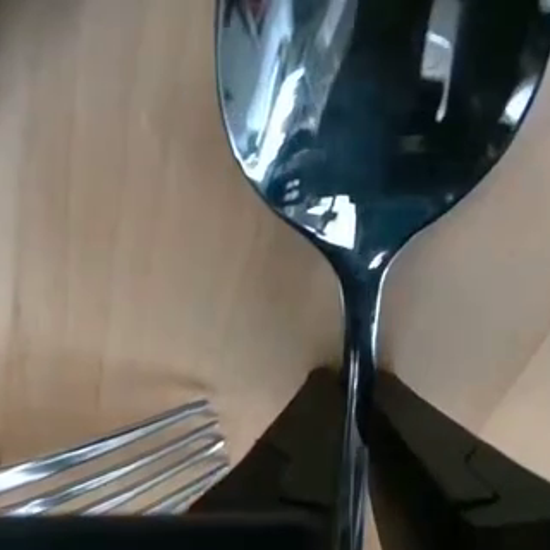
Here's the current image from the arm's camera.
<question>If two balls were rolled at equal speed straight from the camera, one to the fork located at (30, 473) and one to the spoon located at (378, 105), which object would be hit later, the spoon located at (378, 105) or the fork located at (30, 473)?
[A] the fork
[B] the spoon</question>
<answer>[A]</answer>
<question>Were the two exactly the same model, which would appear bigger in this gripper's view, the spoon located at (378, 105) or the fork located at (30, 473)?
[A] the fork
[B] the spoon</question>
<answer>[B]</answer>
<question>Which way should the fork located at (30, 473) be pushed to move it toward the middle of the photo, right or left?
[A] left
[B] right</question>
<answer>[B]</answer>
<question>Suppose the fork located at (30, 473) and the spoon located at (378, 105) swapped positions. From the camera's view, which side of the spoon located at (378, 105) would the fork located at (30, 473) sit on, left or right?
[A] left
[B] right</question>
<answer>[B]</answer>
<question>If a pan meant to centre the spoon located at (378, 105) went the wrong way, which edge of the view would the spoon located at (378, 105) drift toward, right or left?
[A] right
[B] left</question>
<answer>[A]</answer>
